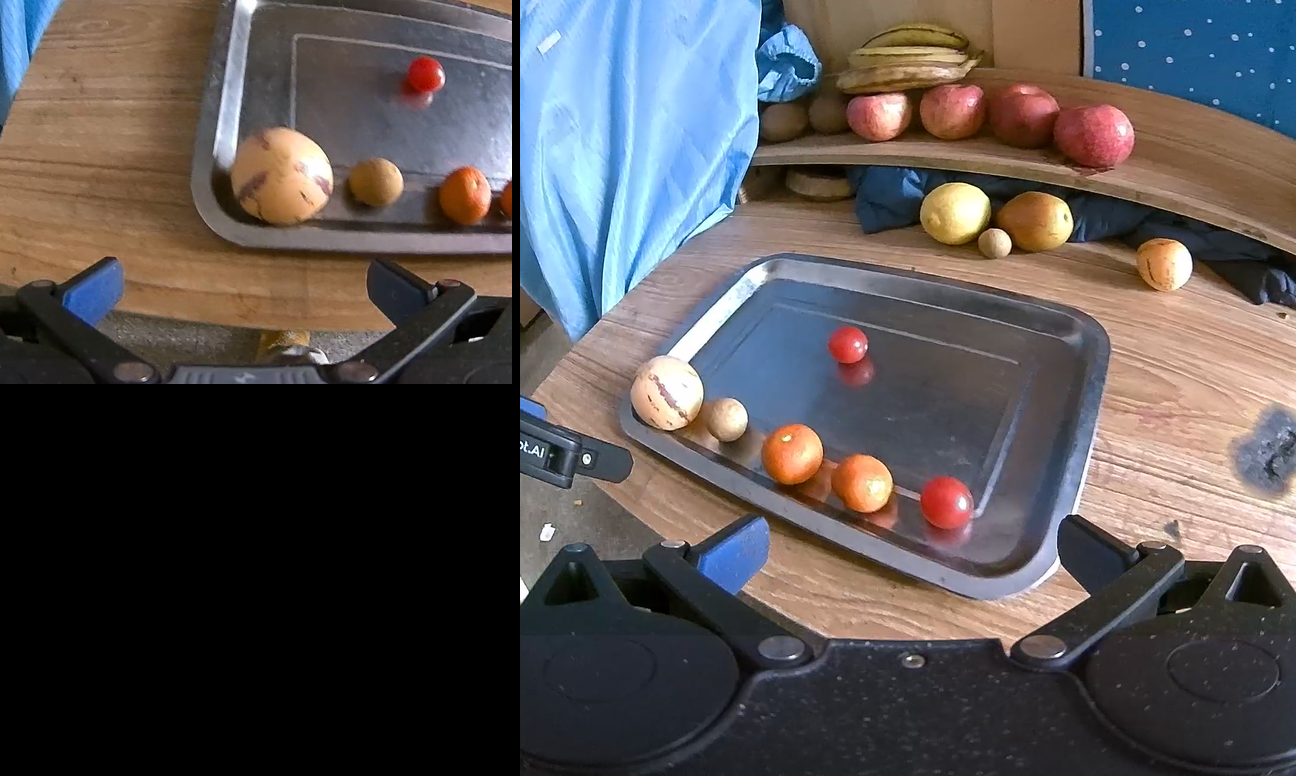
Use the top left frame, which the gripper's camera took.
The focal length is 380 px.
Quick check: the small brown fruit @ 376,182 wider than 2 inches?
No

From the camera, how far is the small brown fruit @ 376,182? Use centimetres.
The small brown fruit @ 376,182 sits about 19 centimetres away.

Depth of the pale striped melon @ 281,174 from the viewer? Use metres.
That's 0.17 metres.

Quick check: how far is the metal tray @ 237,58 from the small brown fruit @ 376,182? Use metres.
0.12 metres

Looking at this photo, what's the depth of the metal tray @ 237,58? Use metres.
It's about 0.24 metres away.

